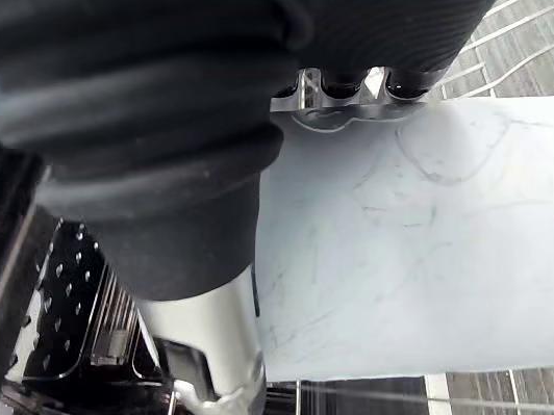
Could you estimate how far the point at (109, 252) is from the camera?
6.0cm or so.

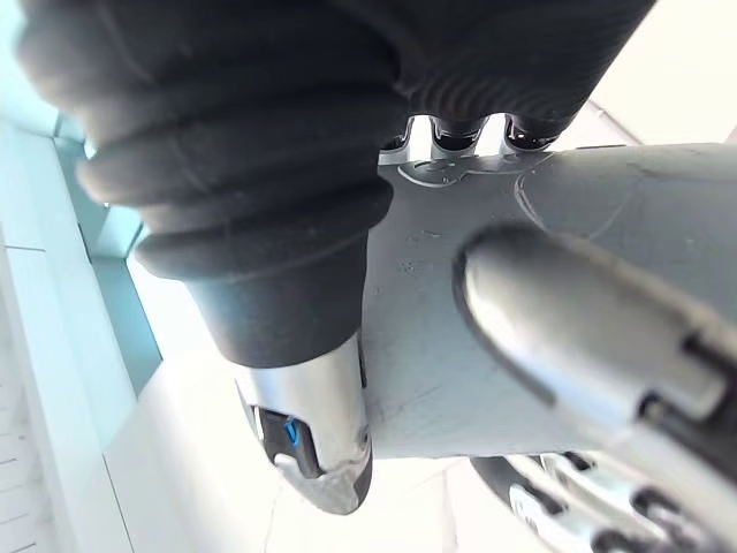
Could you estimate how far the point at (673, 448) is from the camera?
6.1cm or so.

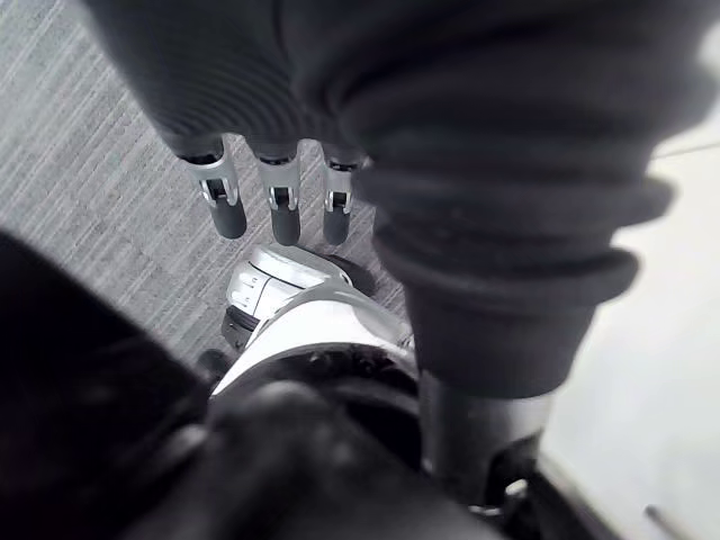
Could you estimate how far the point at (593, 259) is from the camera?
6.3cm or so.

